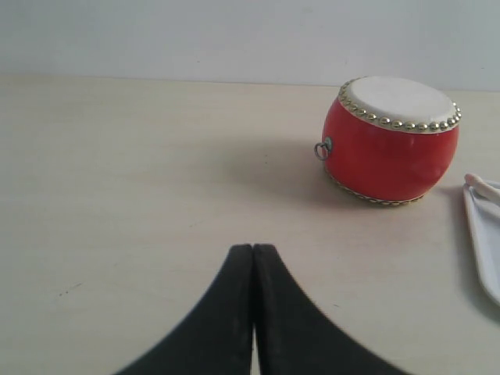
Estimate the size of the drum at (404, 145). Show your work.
Real size ≈ 13.5 cm
Edge pixels: (326, 115), (450, 163)
Size in the image = √((450 - 326)² + (163 - 115)²) = 133 px
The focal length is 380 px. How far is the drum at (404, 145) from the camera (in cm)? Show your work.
Depth = focal length · real size / size in the image = 380 · 13.5 / 133 = 38.6 cm
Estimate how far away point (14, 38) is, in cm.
59.9
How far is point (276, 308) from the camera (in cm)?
8.0
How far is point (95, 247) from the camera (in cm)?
34.5
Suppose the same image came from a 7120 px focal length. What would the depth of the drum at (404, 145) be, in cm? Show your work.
Depth = focal length · real size / size in the image = 7120 · 13.5 / 133 = 722.7 cm
